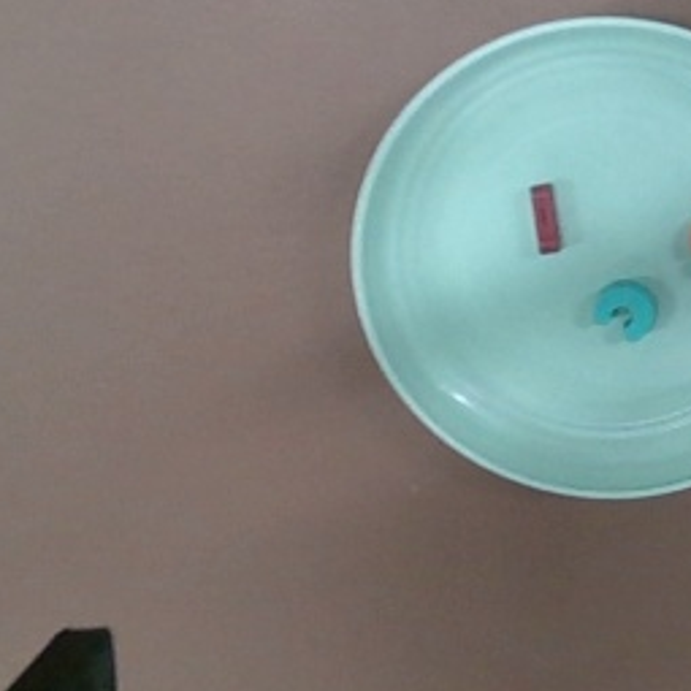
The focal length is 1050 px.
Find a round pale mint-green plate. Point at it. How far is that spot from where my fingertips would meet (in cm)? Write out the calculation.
Where the fingertips would meet: at (430, 650), depth ≈ 16.4 cm
Round pale mint-green plate: at (654, 126), depth ≈ 40.7 cm
Forward = object depth - fingertip depth = 40.7 - 16.4 = 24.3 cm
Right of the fingertips ≈ 7.1 cm
Down from the fingertips ≈ -11.1 cm
Straight-line distance = √(forward² + right² + down²) = √(24.3² + 7.1² + (-11.1)²) = 27.6 cm
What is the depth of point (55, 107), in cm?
43.7
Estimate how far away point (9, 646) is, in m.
0.525
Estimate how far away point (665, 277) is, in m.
0.425
